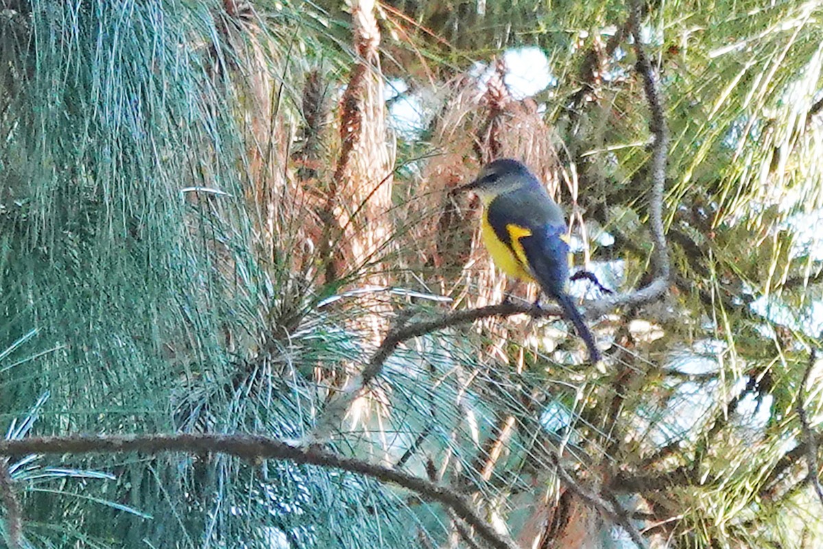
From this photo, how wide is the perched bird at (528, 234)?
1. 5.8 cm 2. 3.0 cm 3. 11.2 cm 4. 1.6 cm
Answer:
1
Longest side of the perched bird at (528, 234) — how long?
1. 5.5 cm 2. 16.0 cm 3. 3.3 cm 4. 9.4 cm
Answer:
2
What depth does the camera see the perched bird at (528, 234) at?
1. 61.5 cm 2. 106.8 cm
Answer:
2
